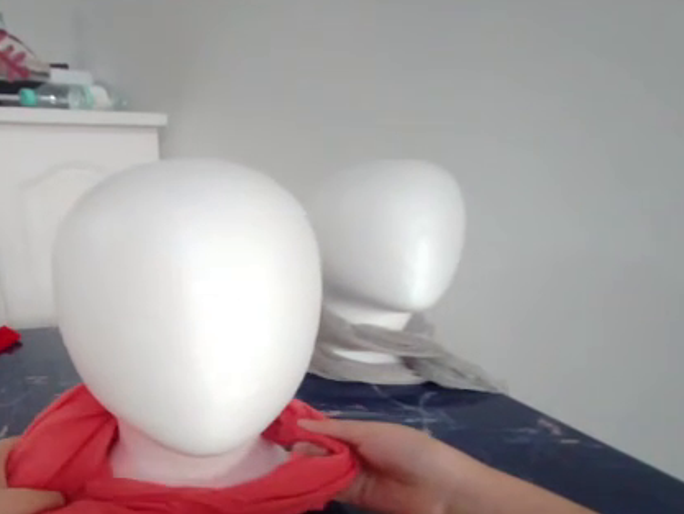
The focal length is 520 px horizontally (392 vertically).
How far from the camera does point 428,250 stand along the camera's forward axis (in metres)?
0.608

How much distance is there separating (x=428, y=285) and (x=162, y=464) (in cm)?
39.4

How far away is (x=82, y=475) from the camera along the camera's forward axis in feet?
0.872

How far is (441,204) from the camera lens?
617 mm

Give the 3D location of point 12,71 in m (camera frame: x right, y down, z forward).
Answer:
(-0.519, -0.401, 0.886)

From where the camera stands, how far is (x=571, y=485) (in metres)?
0.413

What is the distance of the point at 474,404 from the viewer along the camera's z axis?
569 mm

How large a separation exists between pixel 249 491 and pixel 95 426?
122mm

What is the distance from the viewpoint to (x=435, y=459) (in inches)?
11.12

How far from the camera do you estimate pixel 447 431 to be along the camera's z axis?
487 mm

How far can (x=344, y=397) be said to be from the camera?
56.4cm

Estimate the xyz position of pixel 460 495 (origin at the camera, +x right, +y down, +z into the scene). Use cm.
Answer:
(6.7, 15.8, 27.1)

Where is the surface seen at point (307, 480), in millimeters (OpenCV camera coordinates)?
(-9, 168, 290)

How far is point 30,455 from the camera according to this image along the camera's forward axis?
252 millimetres
